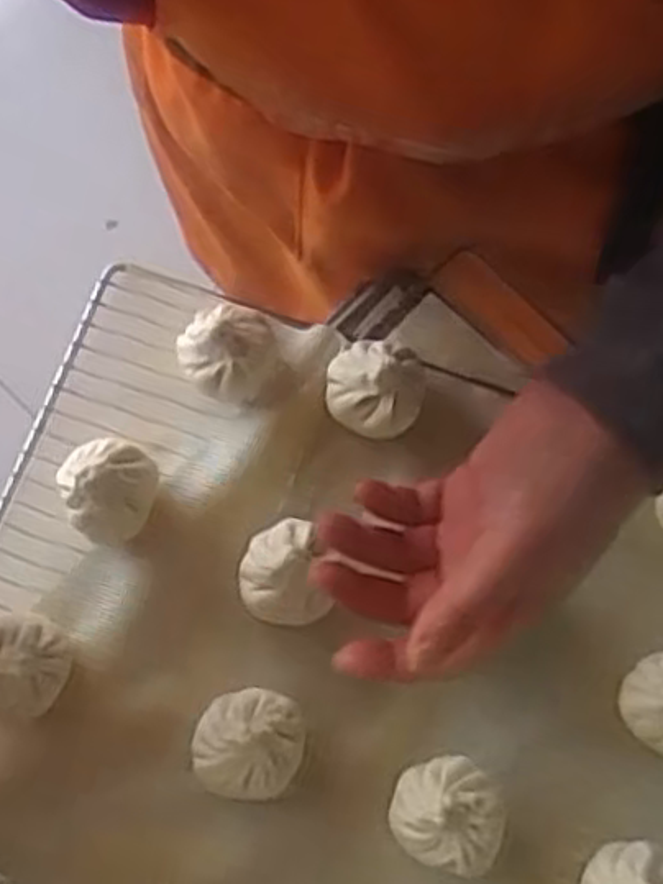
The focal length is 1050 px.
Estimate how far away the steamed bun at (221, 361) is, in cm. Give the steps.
Endpoints: (227, 301), (227, 404)
Actual span: about 5.7 cm
Span in the image = 404 - 301 = 103 px
Distance = focal length * actual span / span in the image = 1050 * 5.7 / 103 = 58.1 cm
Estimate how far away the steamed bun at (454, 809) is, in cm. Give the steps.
Endpoints: (460, 754), (461, 877)
Actual span: about 6.0 cm
Span in the image = sqrt((461 - 460)^2 + (877 - 754)^2) = 123 px
Distance = focal length * actual span / span in the image = 1050 * 6.0 / 123 = 51.2 cm
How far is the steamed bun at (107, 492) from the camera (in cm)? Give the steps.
Endpoints: (107, 436), (107, 545)
Actual span: about 5.9 cm
Span in the image = 545 - 436 = 109 px
Distance = focal length * actual span / span in the image = 1050 * 5.9 / 109 = 56.8 cm
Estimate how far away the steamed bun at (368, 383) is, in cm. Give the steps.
Endpoints: (324, 390), (425, 390)
Actual span: about 5.5 cm
Span in the image = 425 - 324 = 101 px
Distance = focal length * actual span / span in the image = 1050 * 5.5 / 101 = 57.2 cm
